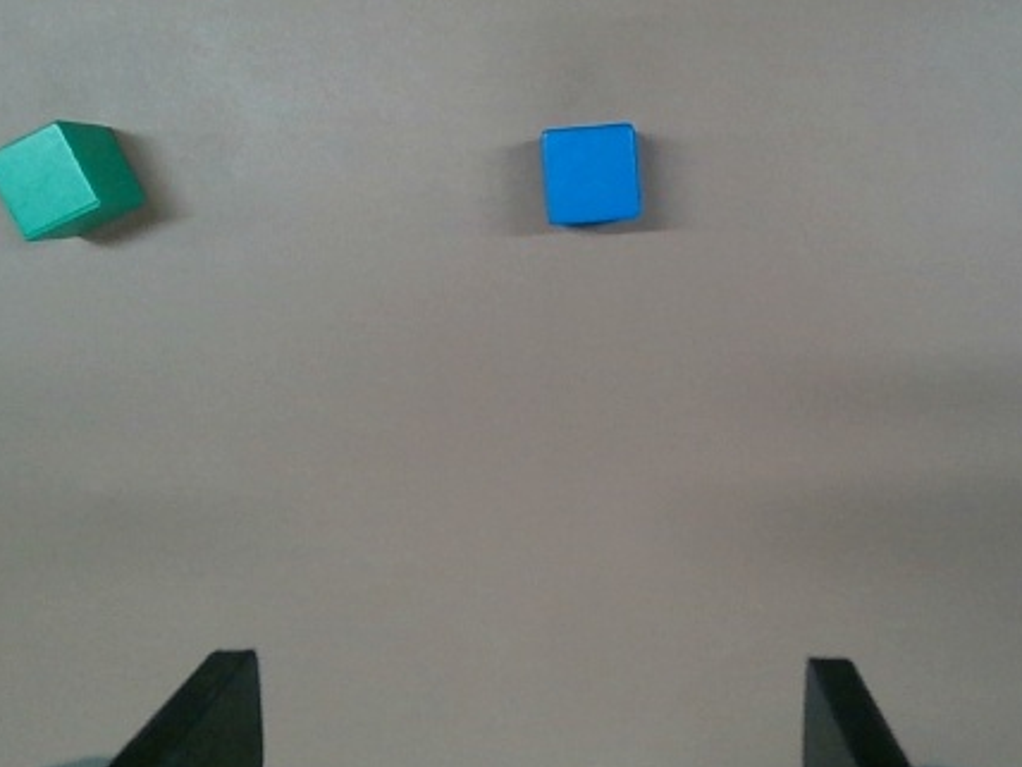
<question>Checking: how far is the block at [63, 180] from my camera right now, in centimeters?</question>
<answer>48.2</answer>
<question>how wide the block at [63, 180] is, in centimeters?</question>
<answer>6.5</answer>
